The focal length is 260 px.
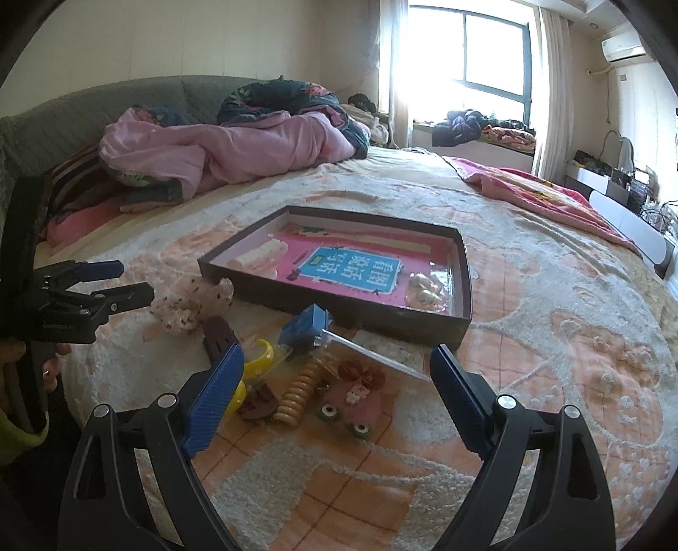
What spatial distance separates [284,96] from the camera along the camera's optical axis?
1099mm

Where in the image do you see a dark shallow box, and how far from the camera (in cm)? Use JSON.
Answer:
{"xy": [373, 324], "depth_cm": 23.0}

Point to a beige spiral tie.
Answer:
(299, 392)

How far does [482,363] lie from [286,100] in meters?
1.43

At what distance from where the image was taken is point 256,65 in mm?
1547

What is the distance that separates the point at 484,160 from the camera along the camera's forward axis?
2196 millimetres

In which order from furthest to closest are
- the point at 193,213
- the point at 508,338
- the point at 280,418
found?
the point at 193,213 → the point at 508,338 → the point at 280,418

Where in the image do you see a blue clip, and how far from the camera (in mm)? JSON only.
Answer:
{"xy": [305, 326], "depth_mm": 190}

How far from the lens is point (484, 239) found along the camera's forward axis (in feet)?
1.43

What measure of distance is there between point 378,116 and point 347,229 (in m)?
2.37

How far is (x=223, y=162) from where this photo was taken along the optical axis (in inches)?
27.60

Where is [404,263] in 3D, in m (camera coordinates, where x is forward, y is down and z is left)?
(0.349, -0.021, -0.094)

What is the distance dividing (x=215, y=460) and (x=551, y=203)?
1.12m

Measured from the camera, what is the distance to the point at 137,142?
62.6 cm

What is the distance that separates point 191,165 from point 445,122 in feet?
8.69

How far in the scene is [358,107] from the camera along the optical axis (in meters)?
2.28

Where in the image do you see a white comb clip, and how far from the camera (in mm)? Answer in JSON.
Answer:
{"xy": [259, 255], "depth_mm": 290}

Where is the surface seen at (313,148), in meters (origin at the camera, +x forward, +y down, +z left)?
(0.870, -0.478, 0.084)

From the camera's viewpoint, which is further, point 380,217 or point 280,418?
point 380,217

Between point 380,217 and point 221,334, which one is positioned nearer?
point 221,334

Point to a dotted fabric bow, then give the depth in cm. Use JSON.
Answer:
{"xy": [191, 301], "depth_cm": 23.0}

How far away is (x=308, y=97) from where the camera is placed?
1.14 m
